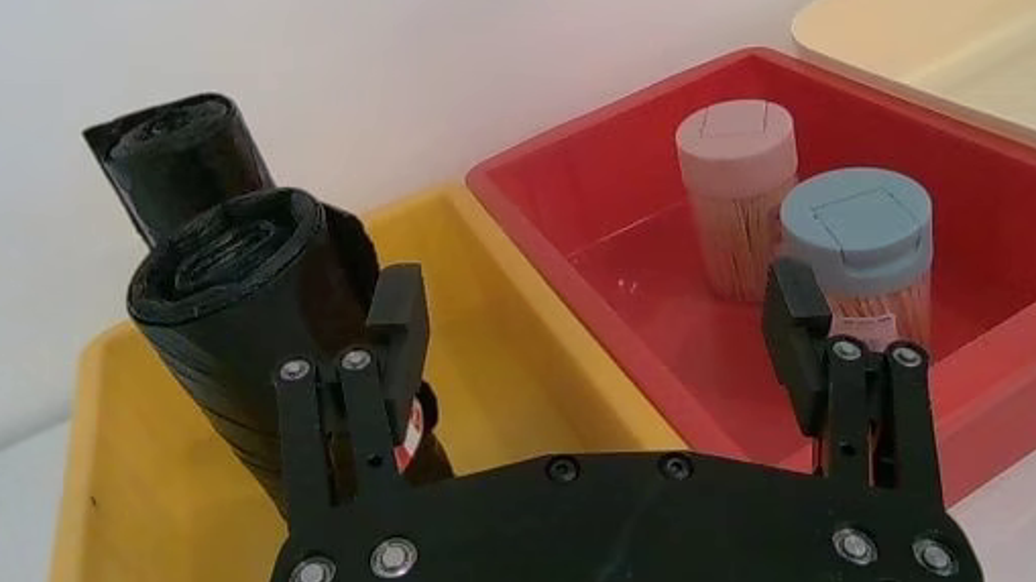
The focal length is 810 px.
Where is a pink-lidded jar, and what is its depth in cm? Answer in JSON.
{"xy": [731, 194], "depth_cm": 32.3}
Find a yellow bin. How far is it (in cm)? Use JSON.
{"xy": [84, 532], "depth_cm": 25.1}
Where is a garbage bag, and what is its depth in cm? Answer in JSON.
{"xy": [239, 306], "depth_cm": 17.0}
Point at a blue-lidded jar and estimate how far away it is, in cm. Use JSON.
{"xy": [853, 247], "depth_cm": 25.0}
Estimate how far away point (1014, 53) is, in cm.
50.2
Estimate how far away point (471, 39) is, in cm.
41.3
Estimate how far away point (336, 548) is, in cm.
10.6
